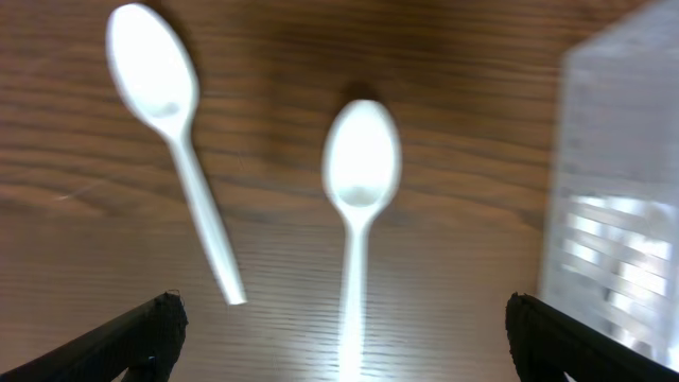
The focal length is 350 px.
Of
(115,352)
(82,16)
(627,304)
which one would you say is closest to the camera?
(115,352)

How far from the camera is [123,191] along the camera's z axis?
0.197 meters

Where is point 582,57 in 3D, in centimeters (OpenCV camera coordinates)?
(13.5, -7.5, 19.1)

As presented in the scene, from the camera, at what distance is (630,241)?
0.664ft

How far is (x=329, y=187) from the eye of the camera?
0.197 meters

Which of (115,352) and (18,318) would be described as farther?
(18,318)

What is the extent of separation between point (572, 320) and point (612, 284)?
0.176 m

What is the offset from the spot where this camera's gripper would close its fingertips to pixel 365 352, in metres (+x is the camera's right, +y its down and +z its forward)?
(0.015, 0.064, 0.114)

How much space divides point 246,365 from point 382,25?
8.42 inches

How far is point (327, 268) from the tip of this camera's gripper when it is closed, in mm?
109

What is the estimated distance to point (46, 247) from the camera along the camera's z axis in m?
0.200

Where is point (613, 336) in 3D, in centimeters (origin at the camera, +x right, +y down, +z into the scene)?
(16.6, 8.9, 20.8)

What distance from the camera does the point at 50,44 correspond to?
0.187 metres

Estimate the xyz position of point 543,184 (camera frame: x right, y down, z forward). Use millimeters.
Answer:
(117, -5, 199)

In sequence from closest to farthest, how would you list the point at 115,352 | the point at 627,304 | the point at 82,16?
the point at 115,352
the point at 82,16
the point at 627,304

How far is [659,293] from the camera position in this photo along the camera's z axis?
0.675 ft

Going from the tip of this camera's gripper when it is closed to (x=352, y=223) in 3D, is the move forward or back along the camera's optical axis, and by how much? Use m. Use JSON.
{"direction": "forward", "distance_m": 0.105}

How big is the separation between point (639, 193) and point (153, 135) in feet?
0.926

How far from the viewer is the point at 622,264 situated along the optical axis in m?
0.204

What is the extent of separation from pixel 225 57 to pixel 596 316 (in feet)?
0.874

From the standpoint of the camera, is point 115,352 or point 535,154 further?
point 535,154

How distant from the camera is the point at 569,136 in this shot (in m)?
0.196

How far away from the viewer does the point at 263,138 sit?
0.638ft

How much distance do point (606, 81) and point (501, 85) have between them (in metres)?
0.060

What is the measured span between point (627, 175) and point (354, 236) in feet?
0.532

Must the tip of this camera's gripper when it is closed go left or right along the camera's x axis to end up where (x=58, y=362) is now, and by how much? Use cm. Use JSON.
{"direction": "left", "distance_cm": 4.8}
